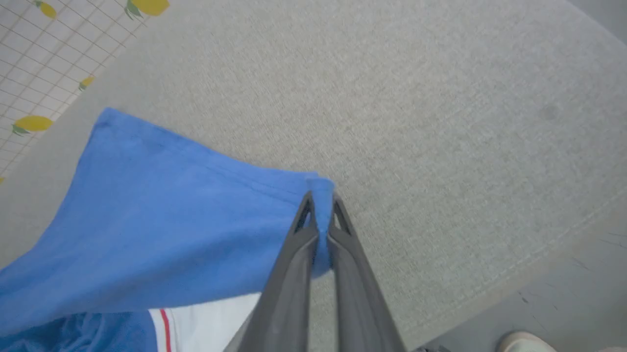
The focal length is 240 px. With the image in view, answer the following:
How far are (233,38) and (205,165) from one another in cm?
13.6

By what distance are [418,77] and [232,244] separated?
18.4cm

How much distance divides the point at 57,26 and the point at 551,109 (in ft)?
3.486

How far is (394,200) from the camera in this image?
0.168 metres

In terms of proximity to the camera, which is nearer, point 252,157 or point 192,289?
point 192,289

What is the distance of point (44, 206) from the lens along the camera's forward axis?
0.905ft

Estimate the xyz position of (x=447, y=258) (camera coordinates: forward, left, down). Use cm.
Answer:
(15.3, -8.6, 5.4)

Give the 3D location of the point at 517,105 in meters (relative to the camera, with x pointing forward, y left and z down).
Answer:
(0.160, -0.139, -0.047)

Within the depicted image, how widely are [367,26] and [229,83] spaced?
135 mm

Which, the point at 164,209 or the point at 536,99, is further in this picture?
the point at 164,209

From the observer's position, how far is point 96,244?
21.3 centimetres

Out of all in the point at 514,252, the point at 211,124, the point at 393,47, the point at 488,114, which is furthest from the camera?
the point at 211,124

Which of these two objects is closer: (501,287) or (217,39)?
(501,287)

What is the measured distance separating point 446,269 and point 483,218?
41mm

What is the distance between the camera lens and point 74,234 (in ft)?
0.752

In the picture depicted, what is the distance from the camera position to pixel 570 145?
144 millimetres

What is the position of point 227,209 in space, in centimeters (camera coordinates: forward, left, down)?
(18.2, 6.5, 2.7)

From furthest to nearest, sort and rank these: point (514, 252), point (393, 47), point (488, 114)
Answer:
point (393, 47), point (488, 114), point (514, 252)

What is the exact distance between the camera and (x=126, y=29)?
0.716m

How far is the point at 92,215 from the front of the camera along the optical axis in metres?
0.231

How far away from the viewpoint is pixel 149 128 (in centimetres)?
24.4

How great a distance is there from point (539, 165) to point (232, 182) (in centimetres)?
21.3

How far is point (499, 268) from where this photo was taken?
14.3 cm
